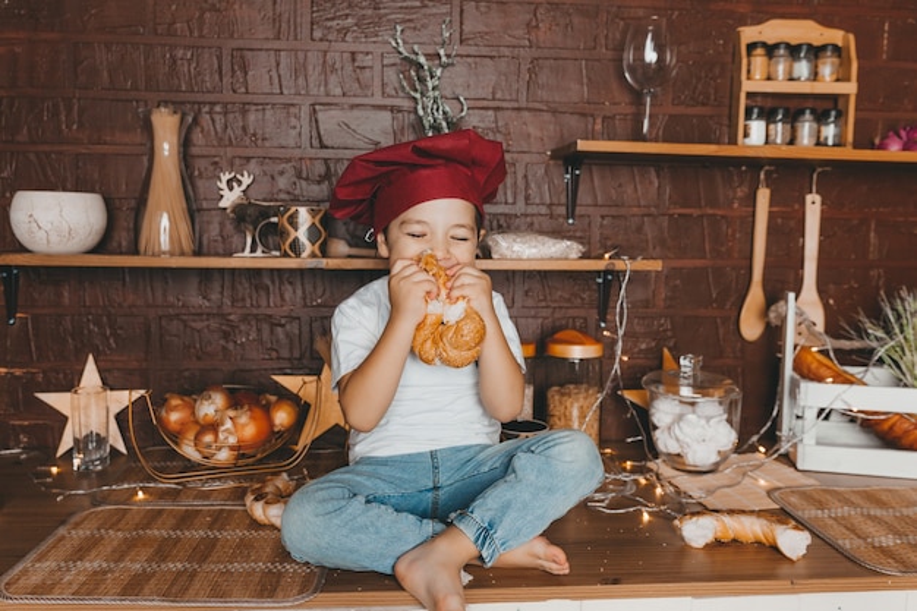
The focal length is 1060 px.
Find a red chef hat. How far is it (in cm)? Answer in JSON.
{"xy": [418, 176], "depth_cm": 164.7}
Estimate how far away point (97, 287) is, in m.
1.95
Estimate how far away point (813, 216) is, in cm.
202.6
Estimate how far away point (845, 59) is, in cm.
196.3
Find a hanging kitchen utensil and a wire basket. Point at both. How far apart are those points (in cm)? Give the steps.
Hanging kitchen utensil: at (758, 267), depth ≈ 202.4 cm
Wire basket: at (218, 450), depth ≈ 180.2 cm
Offset across the image ≈ 102.8 cm
Depth offset = 202.4 − 180.2 = 22.2 cm
Distance = √(offset across the image² + depth offset²) = √(102.8² + 22.2²) = 105.2 cm
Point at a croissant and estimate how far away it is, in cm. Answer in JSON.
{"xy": [744, 531], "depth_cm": 153.9}
